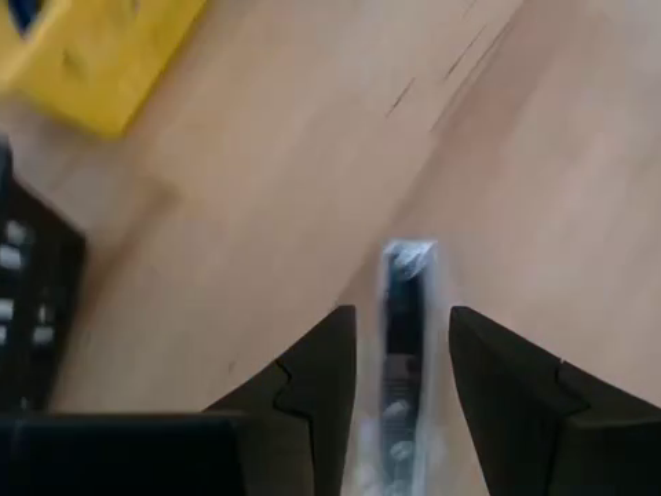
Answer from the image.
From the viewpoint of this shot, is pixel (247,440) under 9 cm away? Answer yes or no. Yes
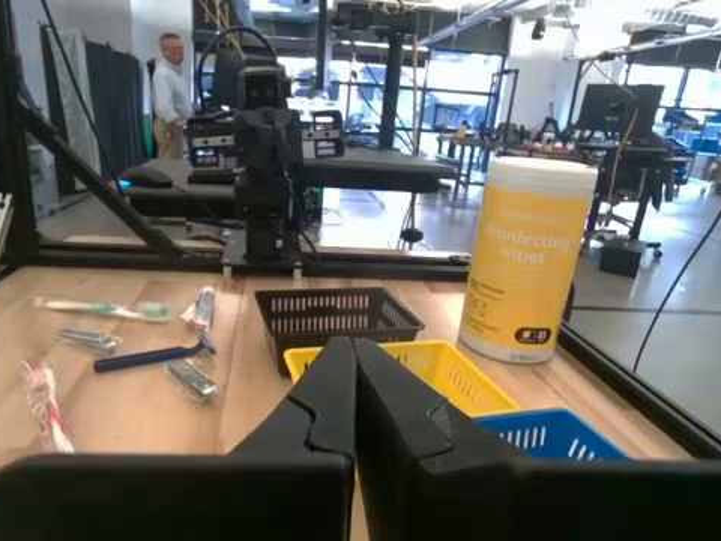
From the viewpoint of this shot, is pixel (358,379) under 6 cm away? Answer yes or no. No
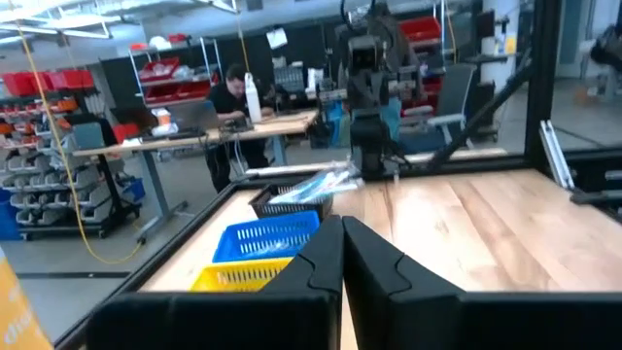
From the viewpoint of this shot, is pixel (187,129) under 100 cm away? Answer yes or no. No
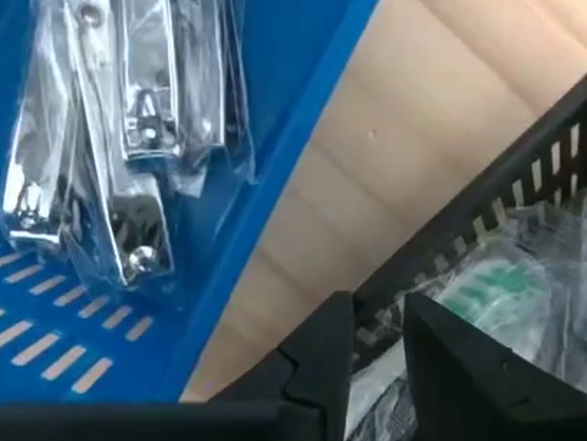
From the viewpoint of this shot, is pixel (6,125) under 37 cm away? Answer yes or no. Yes
